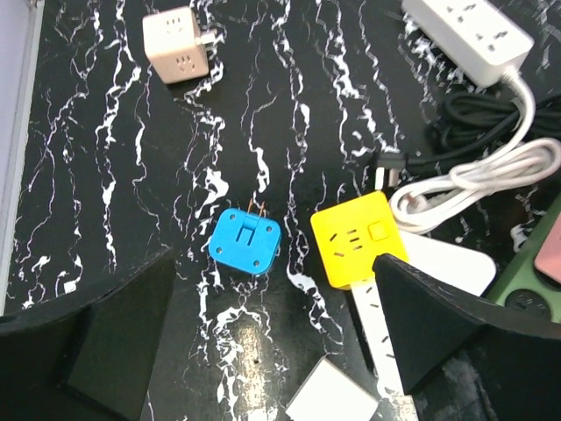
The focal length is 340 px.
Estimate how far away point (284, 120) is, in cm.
39.0
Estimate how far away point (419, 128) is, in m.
0.370
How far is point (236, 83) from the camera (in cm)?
41.1
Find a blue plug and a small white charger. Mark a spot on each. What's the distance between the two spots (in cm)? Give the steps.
Blue plug: pixel (244, 243), depth ≈ 33.5 cm
Small white charger: pixel (176, 44), depth ≈ 37.1 cm
Difference in the image plane ≈ 22.8 cm
Depth difference = 37.1 - 33.5 = 3.6 cm
Distance = sqrt(difference in the image plane^2 + depth difference^2) = sqrt(22.8^2 + 3.6^2) = 23.1 cm
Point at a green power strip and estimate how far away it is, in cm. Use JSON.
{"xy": [521, 289], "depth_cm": 28.4}
